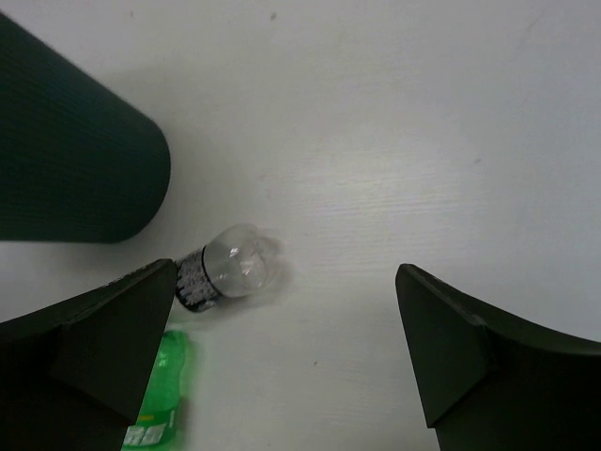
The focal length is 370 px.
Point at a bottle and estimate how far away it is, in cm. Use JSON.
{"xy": [232, 267], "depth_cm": 32.2}
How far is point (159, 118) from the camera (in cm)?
43.7
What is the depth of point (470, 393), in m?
0.084
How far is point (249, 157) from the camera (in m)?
0.389
